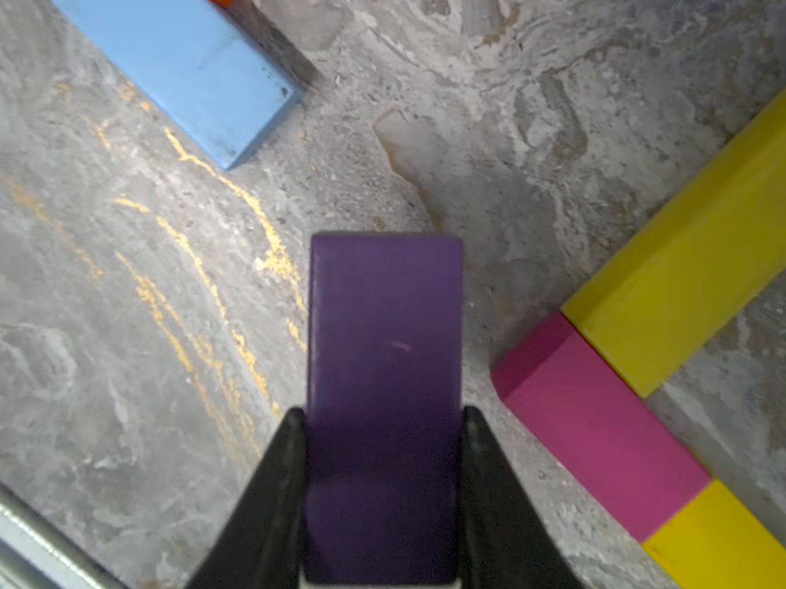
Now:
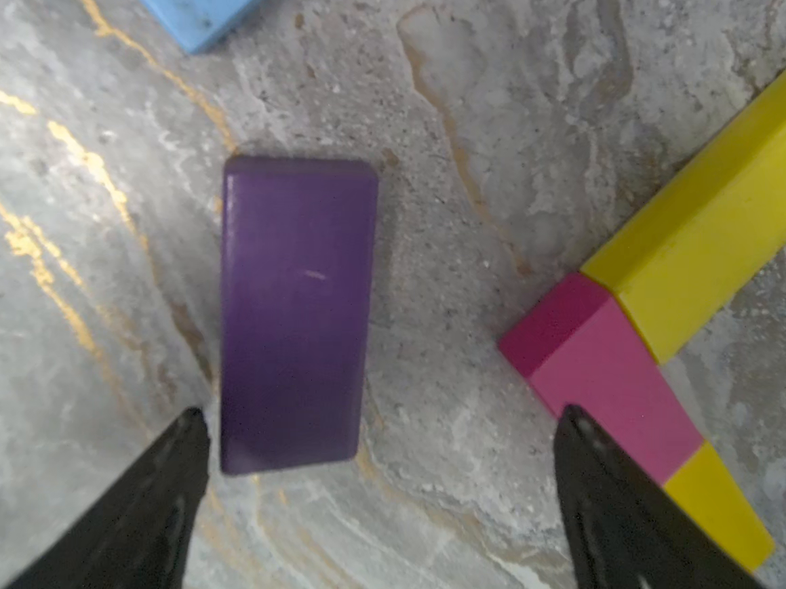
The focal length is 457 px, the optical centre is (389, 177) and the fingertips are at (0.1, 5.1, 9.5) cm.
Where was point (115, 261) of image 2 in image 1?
[198, 304]
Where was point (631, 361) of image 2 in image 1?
[610, 393]
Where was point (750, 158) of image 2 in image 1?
[708, 202]
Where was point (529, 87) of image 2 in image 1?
[488, 159]
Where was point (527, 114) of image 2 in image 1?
[490, 180]
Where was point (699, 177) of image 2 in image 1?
[664, 222]
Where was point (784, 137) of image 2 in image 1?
[740, 182]
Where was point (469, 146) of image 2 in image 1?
[442, 209]
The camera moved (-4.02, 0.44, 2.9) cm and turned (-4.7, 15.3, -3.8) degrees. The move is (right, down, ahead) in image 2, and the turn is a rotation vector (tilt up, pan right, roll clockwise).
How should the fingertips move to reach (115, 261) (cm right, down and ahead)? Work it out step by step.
Match in image 1: (198, 304)
Lens distortion: small
With the camera's turn undone = (198, 304) rotated by (4.7, -15.3, 3.8) degrees = (30, 263)
Disparity in x = 30 - 115 = -85 px
Pixels from centre = 30 - 389 = -359 px
Depth = (focal length × move right - pixels from centre × move ahead) / disparity = (457 × (-4.02) - (-359) × 2.9) / (-85) = (-1837.14 - (-1041.1)) / (-85) = -796.04 / (-85) = 9.4 cm
Right of the camera = (x - centre x) × depth / focal length = (115 - 389) × 9.4 / 457 = -5.6 cm
Down from the camera = (y - centre y) × depth / focal length = (261 - 177) × 9.4 / 457 = 1.7 cm
From the fingertips = (right, down, depth) - fingertips = (-5.6, 1.7, 9.4) - (0.1, 5.1, 9.5) = (-5.7, -3.4, -0.1) cm
Between the fingers? no
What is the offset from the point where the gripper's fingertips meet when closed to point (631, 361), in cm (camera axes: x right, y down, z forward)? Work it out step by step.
Match in image 1: (610, 393)
Lens distortion: small
With the camera's turn undone = (610, 393) rotated by (4.7, -15.3, 3.8) degrees = (458, 342)
Disparity in x = 458 - 631 = -173 px
Pixels from centre = 458 - 389 = 69 px
Depth = (focal length × move right - pixels from centre × move ahead) / disparity = (457 × (-4.02) - 69 × 2.9) / (-173) = (-1837.14 - 200.1) / (-173) = -2037.24 / (-173) = 11.8 cm
Right of the camera ≈ 6.3 cm
Down from the camera ≈ 4.5 cm
From the fingertips = (right, down, depth) - fingertips = (6.3, 4.5, 11.8) - (0.1, 5.1, 9.5) = (6.2, -0.6, 2.3) cm
Between the fingers? no
